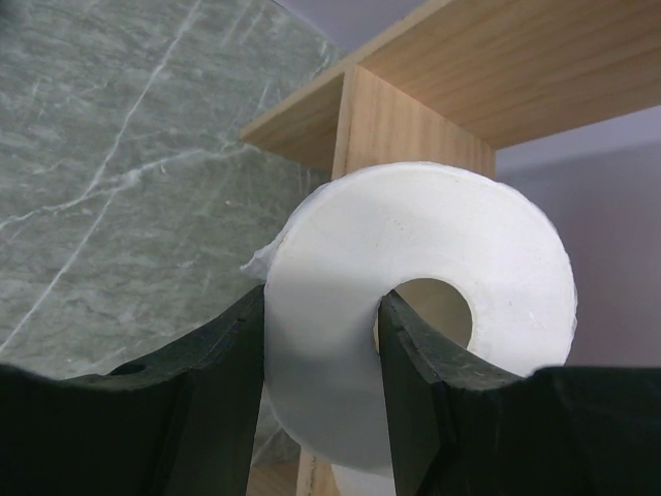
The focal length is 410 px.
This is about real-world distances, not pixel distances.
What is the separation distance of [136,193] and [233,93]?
0.551 ft

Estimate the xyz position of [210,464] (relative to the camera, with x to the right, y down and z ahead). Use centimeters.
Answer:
(-2.6, 4.4, 8.1)

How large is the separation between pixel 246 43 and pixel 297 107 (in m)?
0.173

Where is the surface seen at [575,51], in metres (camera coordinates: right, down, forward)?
(0.161, -0.131, 0.271)

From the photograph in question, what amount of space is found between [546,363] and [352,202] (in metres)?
0.089

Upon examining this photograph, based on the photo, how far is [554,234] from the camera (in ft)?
0.437

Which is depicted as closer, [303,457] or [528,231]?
[528,231]

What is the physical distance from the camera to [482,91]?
12.97 inches

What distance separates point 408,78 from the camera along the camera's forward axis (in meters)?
0.323

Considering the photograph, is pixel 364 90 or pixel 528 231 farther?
pixel 364 90

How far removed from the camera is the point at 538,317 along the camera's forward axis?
0.139 metres

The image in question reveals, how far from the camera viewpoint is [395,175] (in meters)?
0.125

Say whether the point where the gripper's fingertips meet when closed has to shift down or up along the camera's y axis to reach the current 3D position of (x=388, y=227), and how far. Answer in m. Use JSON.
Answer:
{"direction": "up", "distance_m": 0.024}

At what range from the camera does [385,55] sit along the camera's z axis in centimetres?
30.0

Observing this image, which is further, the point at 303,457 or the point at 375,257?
the point at 303,457

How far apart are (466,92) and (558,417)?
1.126ft

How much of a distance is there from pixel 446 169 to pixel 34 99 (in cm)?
39.8

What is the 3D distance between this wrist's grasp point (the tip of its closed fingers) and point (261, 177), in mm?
371

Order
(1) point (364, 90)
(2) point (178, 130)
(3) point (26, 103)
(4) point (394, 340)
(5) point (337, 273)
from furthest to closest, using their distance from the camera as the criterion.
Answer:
(2) point (178, 130) > (3) point (26, 103) > (1) point (364, 90) > (5) point (337, 273) > (4) point (394, 340)

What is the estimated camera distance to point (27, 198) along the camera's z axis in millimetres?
350

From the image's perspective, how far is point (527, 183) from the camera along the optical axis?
517mm

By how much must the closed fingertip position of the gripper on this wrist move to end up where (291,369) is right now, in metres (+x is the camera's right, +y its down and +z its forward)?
(-0.010, 0.022, -0.016)

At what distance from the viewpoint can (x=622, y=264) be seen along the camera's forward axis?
1.375ft

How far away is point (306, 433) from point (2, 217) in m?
0.351

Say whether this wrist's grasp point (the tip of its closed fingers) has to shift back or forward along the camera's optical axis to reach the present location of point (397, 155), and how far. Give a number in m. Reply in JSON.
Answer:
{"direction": "forward", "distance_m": 0.184}

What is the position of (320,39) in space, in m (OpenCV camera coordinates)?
(-0.025, -0.290, 0.569)

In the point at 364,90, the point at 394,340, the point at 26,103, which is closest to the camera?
the point at 394,340
